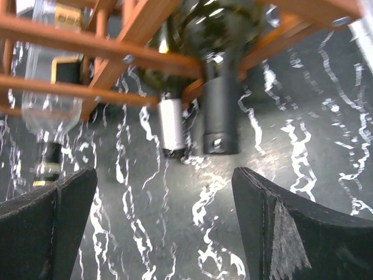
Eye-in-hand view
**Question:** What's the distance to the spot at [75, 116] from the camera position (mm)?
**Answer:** Roughly 313 millimetres from the viewpoint.

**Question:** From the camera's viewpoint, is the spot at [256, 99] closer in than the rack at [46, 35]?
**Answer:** No.

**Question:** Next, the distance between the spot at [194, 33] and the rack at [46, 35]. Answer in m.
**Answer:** Roughly 0.106 metres in a straight line.

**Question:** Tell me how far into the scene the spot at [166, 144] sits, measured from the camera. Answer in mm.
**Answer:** Close to 299 millimetres.

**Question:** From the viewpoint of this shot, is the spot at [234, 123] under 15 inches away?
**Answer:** Yes.

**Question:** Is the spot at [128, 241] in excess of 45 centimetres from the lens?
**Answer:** No.

